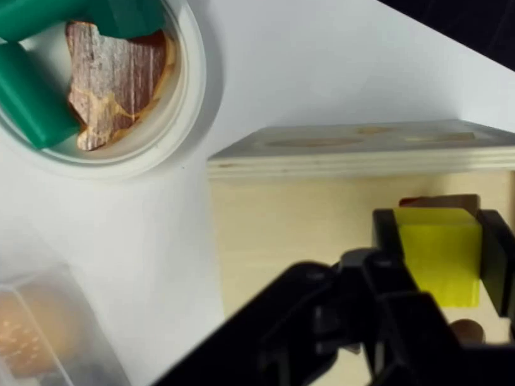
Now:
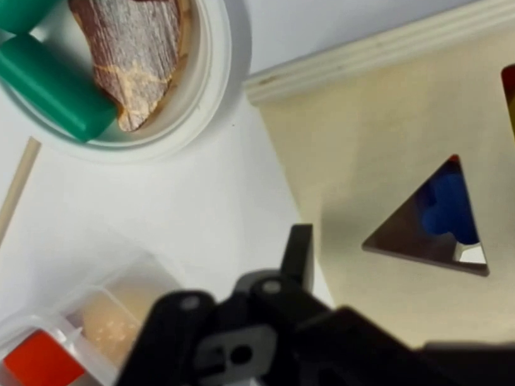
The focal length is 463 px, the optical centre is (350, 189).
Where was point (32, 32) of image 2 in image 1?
[22, 42]
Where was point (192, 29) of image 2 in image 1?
[171, 79]
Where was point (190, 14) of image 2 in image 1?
[173, 67]
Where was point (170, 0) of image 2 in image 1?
[158, 50]
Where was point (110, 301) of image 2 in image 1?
[17, 303]
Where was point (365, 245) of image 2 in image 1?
hidden
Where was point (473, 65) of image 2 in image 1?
[382, 192]
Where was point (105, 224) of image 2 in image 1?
[30, 226]
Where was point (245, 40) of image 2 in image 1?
[215, 101]
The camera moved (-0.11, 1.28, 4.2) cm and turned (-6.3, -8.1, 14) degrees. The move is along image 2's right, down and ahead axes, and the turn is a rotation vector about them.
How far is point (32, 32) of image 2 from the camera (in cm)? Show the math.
Match in image 1: (22, 42)
Lens distortion: small
With the camera's turn undone = (22, 42) rotated by (6.3, 8.1, -14) degrees = (74, 73)
Parallax in x = 74 − 32 = 42 px
Pixels from centre = 74 − 350 = -276 px
Depth = (focal length × move right − pixels from centre × move ahead) ÷ parallax = (463 × (-0.11) − (-276) × 4.2) ÷ 42 = (-50.93 − (-1159.2)) ÷ 42 = 1108.27 ÷ 42 = 26.4 cm
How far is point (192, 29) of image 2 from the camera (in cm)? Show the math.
Match in image 1: (171, 79)
Lens distortion: small
With the camera's turn undone = (171, 79) rotated by (6.3, 8.1, -14) degrees = (212, 69)
Parallax in y = 69 − 29 = 40 px
Pixels from centre = 69 − 189 = -120 px
Depth = (focal length × move down − pixels from centre × move ahead) ÷ parallax = (463 × 1.28 − (-120) × 4.2) ÷ 40 = (592.64 − (-504)) ÷ 40 = 1096.64 ÷ 40 = 27.4 cm
